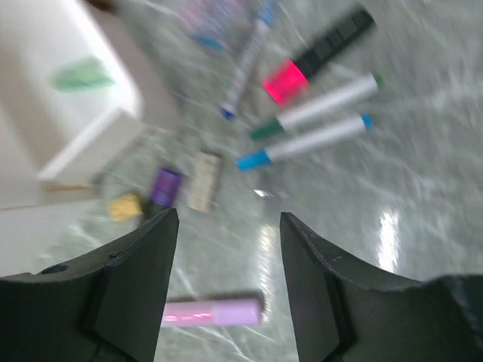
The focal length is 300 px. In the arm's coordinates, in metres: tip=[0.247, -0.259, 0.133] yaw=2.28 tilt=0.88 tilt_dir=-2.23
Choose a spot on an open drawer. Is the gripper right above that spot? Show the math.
Open drawer: pixel (91, 144)
Spot straight below the gripper: (268, 198)
Error right in the picture ≈ -0.144 m
Error up in the picture ≈ 0.046 m
Picture right, in the arm's axes = (cos(yaw), sin(yaw)) = (cos(2.28), sin(2.28)) = (-0.651, 0.759)
Picture up, in the arm's axes = (-sin(yaw), cos(yaw)) = (-0.759, -0.651)
Move = error right × picture right + error up × picture up = -0.144 × (-0.651, 0.759) + 0.046 × (-0.759, -0.651) = (0.059, -0.139) m
Goal = tip + move = (0.247, -0.259) + (0.059, -0.139) = (0.306, -0.398) m
Distance to move = √(0.059² + (-0.139)²) = 0.151 m
Lined up (within 0.02 m)? 0.151 ≥ 0.02, so no
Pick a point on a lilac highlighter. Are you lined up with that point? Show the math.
Lilac highlighter: pixel (213, 311)
Spot straight below the gripper: (268, 198)
Error right in the picture ≈ -0.048 m
Error up in the picture ≈ -0.108 m
Picture right, in the arm's axes = (cos(yaw), sin(yaw)) = (cos(2.28), sin(2.28)) = (-0.651, 0.759)
Picture up, in the arm's axes = (-sin(yaw), cos(yaw)) = (-0.759, -0.651)
Move = error right × picture right + error up × picture up = -0.048 × (-0.651, 0.759) + (-0.108) × (-0.759, -0.651) = (0.113, 0.034) m
Goal = tip + move = (0.247, -0.259) + (0.113, 0.034) = (0.360, -0.225) m
Distance to move = √(0.113² + 0.034²) = 0.118 m
Lined up (within 0.02 m)? 0.118 ≥ 0.02, so no
